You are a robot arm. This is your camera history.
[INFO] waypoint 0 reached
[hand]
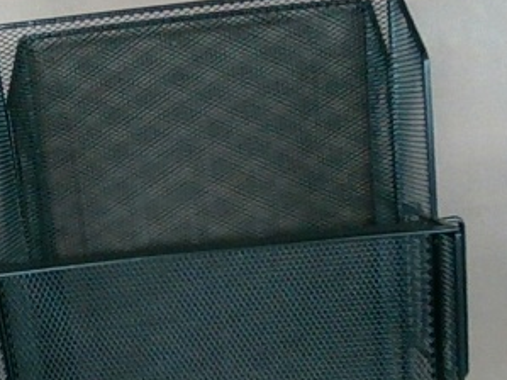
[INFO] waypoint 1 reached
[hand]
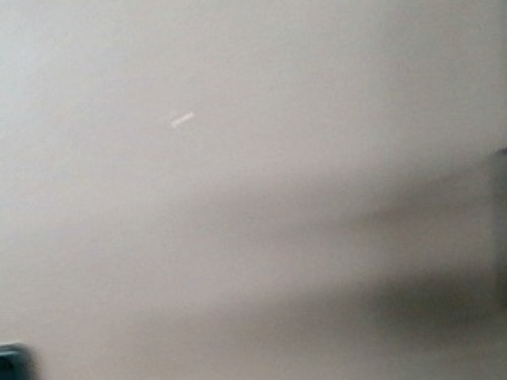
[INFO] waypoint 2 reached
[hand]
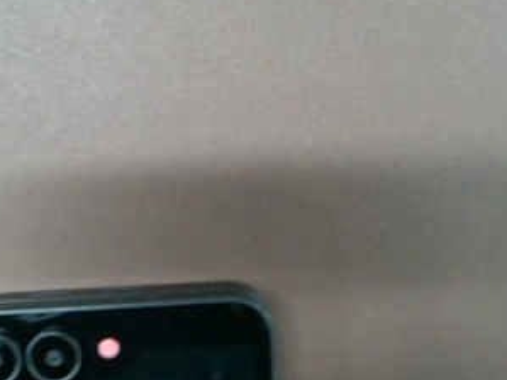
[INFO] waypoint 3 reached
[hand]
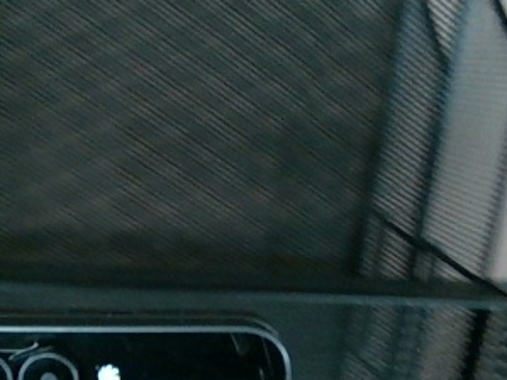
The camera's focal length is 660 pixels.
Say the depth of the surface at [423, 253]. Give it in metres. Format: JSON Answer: {"answer_m": 0.340}
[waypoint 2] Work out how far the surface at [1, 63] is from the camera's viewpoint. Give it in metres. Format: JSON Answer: {"answer_m": 0.144}
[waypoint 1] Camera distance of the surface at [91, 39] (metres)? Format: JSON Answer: {"answer_m": 0.363}
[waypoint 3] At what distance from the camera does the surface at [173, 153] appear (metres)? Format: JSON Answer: {"answer_m": 0.367}
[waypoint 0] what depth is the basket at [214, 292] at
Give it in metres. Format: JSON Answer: {"answer_m": 0.472}
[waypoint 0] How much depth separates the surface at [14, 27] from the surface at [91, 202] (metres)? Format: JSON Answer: {"answer_m": 0.076}
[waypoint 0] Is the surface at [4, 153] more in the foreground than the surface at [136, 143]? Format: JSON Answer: {"answer": true}
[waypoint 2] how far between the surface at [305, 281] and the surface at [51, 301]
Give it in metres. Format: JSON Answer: {"answer_m": 0.059}
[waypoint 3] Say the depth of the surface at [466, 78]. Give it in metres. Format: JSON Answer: {"answer_m": 0.312}
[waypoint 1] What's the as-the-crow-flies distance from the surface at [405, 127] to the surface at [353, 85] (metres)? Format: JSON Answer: {"answer_m": 0.038}
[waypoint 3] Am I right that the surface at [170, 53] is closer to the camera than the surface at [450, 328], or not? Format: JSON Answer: {"answer": false}
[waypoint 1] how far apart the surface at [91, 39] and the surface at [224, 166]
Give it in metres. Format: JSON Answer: {"answer_m": 0.104}
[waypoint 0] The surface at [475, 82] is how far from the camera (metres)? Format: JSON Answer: {"answer_m": 0.483}
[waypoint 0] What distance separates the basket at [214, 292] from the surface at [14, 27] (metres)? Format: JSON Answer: {"answer_m": 0.225}
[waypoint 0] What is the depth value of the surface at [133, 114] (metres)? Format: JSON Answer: {"answer_m": 0.462}
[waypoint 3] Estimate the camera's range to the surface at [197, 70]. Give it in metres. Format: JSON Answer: {"answer_m": 0.360}
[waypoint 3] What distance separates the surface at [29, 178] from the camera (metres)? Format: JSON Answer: {"answer_m": 0.350}
